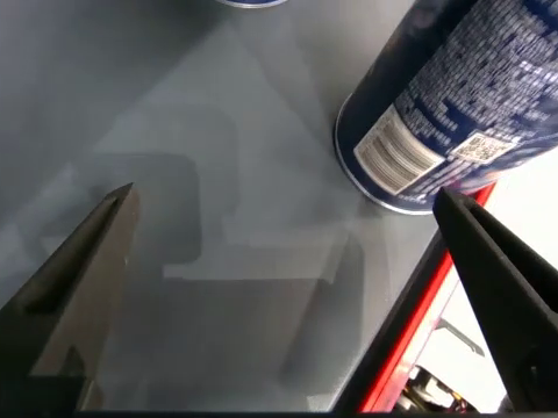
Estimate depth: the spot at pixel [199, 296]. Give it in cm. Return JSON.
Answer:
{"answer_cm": 13.9}
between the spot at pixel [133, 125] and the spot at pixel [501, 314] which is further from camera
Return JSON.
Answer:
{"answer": "spot at pixel [133, 125]"}
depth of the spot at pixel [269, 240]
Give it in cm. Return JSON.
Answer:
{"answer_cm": 15.0}
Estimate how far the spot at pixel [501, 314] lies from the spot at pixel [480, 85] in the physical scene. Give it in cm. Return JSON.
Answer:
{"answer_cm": 5.6}
